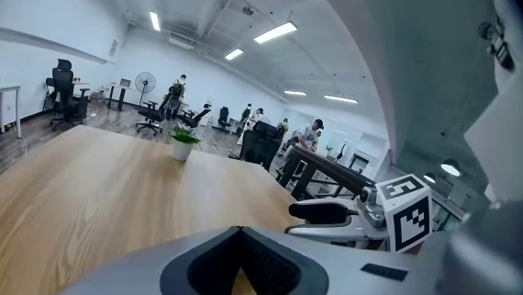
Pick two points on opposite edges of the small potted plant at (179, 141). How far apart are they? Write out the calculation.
Real span ≈ 11.0 cm
Edges: (170, 135), (190, 150)
Apparent span = √((190 - 170)² + (150 - 135)²) = 25 px
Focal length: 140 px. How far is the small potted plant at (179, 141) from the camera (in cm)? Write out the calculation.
Distance = focal length · real span / apparent span = 140 · 11.0 / 25 = 61.6 cm
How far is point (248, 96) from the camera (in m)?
6.02
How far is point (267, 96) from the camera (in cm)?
623.4
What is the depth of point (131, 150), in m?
0.50
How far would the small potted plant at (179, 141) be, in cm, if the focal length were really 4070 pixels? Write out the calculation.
Distance = focal length · real span / apparent span = 4070 · 11.0 / 25 = 1790.8 cm
